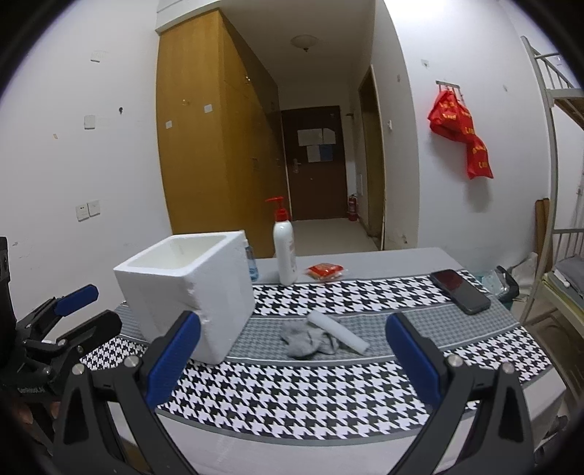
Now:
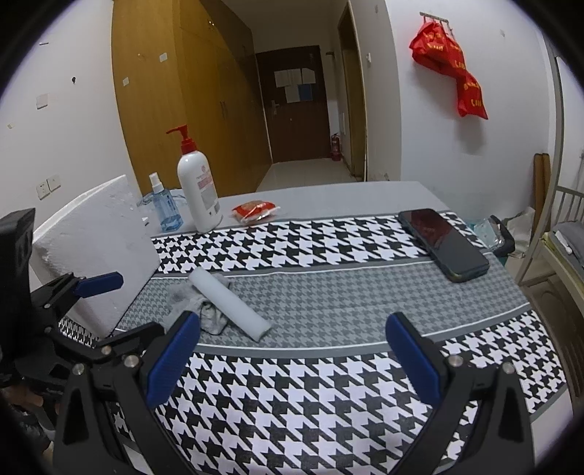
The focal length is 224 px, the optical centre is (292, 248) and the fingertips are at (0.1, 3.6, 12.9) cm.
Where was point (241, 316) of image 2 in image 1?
[351, 341]
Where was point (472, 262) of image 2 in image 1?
[479, 302]
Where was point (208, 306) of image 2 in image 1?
[325, 336]
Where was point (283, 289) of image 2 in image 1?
[368, 324]
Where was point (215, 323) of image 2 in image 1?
[331, 347]
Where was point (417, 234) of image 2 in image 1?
[443, 287]
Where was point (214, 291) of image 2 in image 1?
[331, 326]
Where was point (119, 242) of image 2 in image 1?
[237, 287]
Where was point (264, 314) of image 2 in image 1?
[362, 339]
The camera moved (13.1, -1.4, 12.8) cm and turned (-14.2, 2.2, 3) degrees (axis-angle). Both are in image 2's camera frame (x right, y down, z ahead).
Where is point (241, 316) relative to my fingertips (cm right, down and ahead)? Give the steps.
Same point in image 1: (351, 341)
Lens distortion: too large to triangulate
Depth ≈ 20.7 cm
Right of the camera ≈ -5.0 cm
Down from the camera ≈ 6.5 cm
Offset = (right, down, depth) − fingertips = (-5.0, 6.5, 20.7) − (0.1, 3.6, 12.9) = (-5.1, 2.9, 7.8) cm
Would the fingertips close on that exact spot? no
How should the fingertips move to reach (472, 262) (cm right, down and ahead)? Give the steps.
Same point in image 1: (479, 302)
Lens distortion: too large to triangulate
Depth ≈ 21.8 cm
Right of the camera ≈ 23.0 cm
Down from the camera ≈ 1.8 cm
Offset = (right, down, depth) − fingertips = (23.0, 1.8, 21.8) − (0.1, 3.6, 12.9) = (22.9, -1.8, 8.9) cm
Would the fingertips close on that exact spot? no
